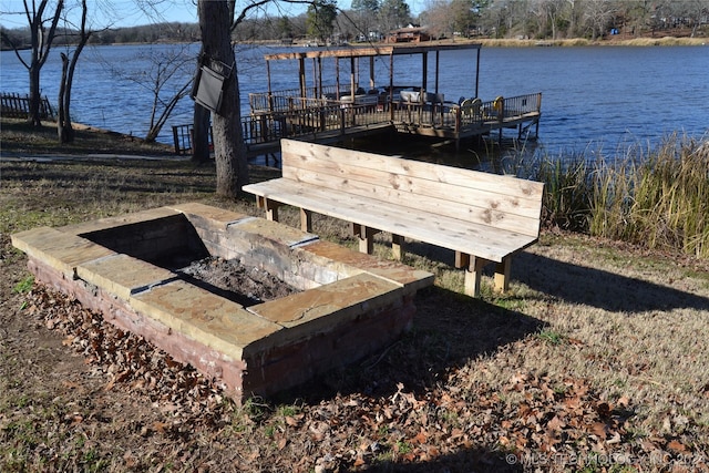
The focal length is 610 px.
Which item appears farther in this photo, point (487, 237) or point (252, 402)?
point (487, 237)

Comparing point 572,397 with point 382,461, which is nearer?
point 382,461

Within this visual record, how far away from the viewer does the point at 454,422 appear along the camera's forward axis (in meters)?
3.23

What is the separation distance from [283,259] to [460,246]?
4.61 ft

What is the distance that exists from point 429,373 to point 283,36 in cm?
1786

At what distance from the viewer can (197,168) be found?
40.0 feet

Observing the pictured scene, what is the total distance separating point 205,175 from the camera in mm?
11297

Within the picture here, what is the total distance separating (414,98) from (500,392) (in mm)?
21147

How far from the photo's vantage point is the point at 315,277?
464 cm

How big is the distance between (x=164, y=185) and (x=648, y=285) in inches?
278

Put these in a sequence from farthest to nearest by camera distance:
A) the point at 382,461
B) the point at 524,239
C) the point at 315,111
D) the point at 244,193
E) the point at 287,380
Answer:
1. the point at 315,111
2. the point at 244,193
3. the point at 524,239
4. the point at 287,380
5. the point at 382,461

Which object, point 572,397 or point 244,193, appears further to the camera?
point 244,193

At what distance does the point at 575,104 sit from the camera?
33.2 meters

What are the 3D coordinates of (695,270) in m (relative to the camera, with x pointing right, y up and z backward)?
(4.07, -0.41, -7.33)

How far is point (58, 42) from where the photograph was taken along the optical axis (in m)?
20.9

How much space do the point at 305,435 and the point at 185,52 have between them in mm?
20356

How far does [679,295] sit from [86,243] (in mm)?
5529

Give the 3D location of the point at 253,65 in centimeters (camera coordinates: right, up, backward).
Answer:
(-347, 584, -2100)

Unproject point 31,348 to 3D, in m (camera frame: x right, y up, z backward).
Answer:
(-2.18, -0.76, -4.15)

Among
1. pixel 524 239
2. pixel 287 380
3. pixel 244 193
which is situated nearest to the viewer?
pixel 287 380

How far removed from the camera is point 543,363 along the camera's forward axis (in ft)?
12.7

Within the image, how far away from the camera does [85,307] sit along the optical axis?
4.59m

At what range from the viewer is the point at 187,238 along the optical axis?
5945mm
